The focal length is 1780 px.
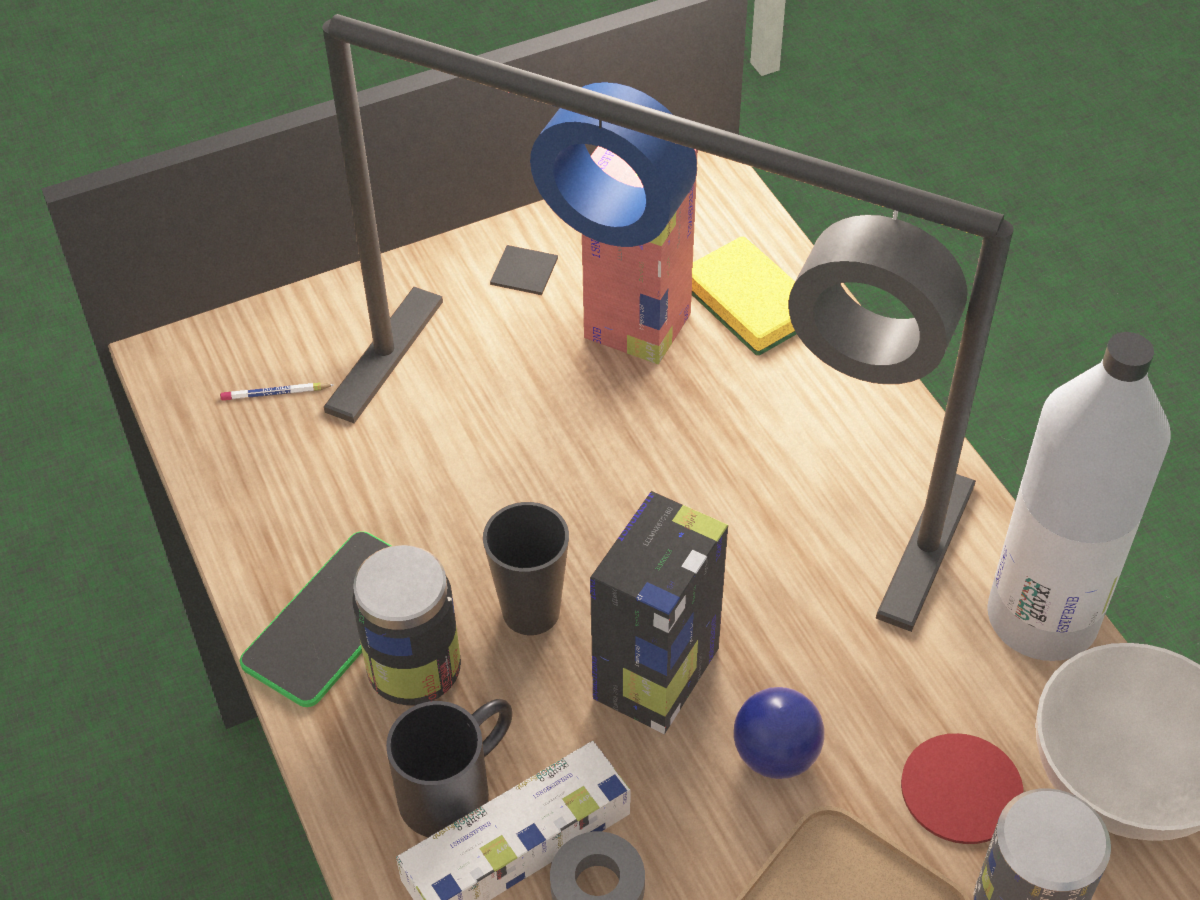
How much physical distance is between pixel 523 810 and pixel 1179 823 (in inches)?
18.49

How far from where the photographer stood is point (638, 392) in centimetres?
155.7

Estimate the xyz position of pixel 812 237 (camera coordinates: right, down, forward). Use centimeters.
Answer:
(31.6, -31.6, 263.7)

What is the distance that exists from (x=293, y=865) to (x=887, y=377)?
1.07 metres

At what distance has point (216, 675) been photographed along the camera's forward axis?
6.670ft

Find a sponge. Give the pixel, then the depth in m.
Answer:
(745, 294), 1.594 m

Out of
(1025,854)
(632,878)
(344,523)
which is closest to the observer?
(1025,854)

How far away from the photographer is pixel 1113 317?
99.57 inches

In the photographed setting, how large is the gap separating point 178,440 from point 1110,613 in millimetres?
1229

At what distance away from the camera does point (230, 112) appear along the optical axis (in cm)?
282.9

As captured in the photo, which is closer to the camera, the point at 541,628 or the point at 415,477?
the point at 541,628

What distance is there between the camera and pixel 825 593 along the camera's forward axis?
4.662ft

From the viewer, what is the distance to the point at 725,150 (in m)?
1.21

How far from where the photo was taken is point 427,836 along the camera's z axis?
1.29m

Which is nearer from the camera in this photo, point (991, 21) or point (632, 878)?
point (632, 878)

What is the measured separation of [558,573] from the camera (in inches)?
52.77

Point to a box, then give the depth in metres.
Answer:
(517, 830), 1.250 metres

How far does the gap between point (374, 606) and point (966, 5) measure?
2.07 metres

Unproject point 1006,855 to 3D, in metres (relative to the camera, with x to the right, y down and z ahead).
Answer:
(0.265, 0.265, 1.160)
